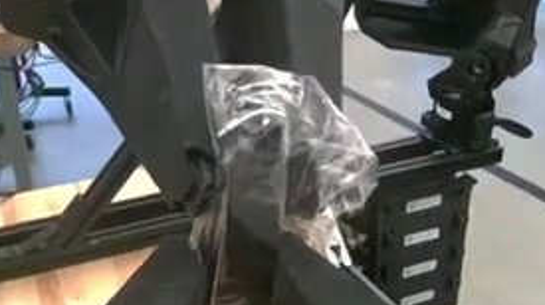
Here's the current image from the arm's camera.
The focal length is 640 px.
(1) Which of these two is further from the camera: the spot at pixel (82, 232), the spot at pixel (536, 175)?
Solution: spot at pixel (536, 175)
(2) Tell me: the spot at pixel (242, 238) or the spot at pixel (498, 280), which is nearer the camera?
Solution: spot at pixel (242, 238)
(3) How much distance separates the camera from the spot at pixel (341, 201) (centimetres)?
Solution: 9.6
